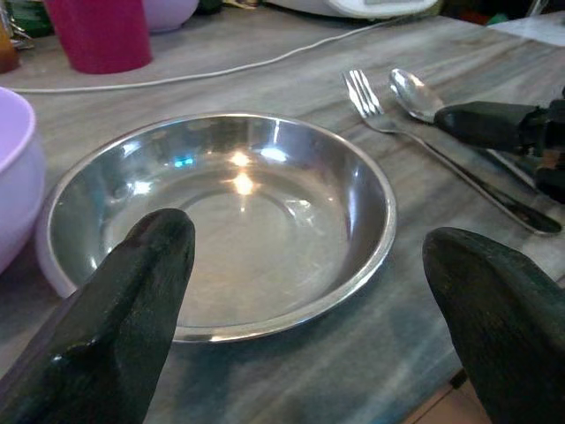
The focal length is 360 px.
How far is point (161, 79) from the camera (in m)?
0.359
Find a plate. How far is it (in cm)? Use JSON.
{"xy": [238, 221], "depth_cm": 19.9}
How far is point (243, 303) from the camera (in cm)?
15.9
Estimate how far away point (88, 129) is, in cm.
27.8
